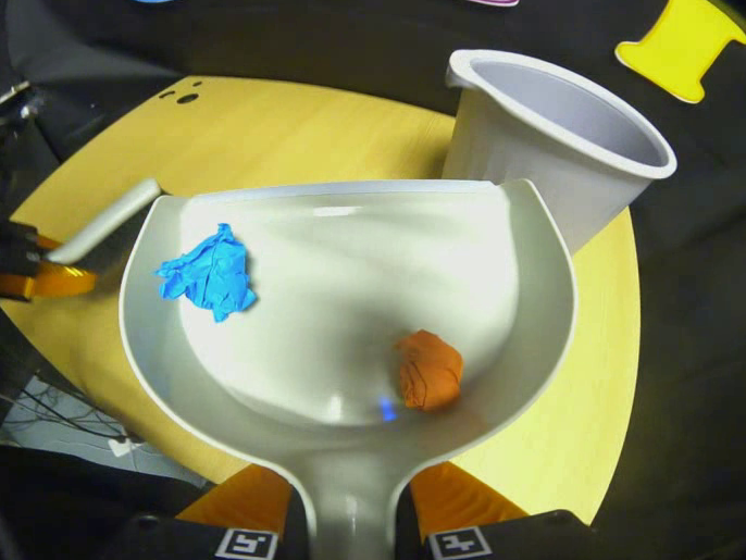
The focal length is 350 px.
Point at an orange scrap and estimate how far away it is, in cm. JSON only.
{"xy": [429, 370], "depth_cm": 14.5}
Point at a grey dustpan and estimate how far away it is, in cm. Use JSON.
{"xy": [349, 299], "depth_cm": 16.6}
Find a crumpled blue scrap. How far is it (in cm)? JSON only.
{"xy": [208, 270], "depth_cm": 16.8}
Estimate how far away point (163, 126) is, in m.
0.33
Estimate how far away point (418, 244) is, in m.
0.17
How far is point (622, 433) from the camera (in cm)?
17.1
